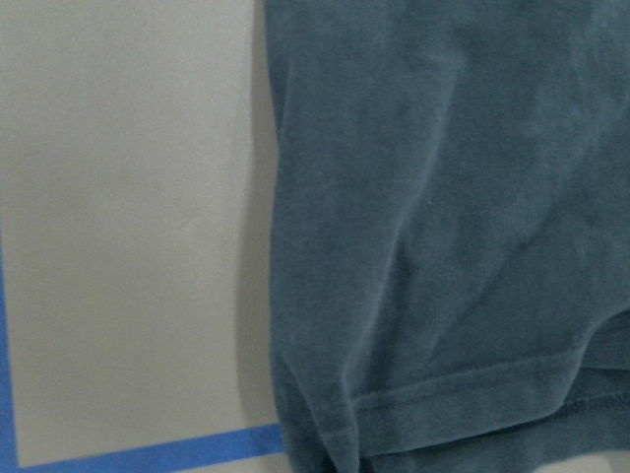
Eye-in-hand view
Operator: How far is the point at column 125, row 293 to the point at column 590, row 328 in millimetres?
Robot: 168
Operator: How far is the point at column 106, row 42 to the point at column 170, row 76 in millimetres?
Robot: 25
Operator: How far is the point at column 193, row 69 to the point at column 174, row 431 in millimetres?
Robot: 127
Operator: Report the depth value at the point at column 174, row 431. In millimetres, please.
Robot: 156
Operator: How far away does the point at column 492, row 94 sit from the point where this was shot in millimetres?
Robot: 180
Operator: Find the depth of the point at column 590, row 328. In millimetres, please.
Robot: 169
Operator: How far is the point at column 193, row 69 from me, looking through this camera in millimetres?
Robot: 166
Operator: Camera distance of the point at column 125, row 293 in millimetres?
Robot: 157
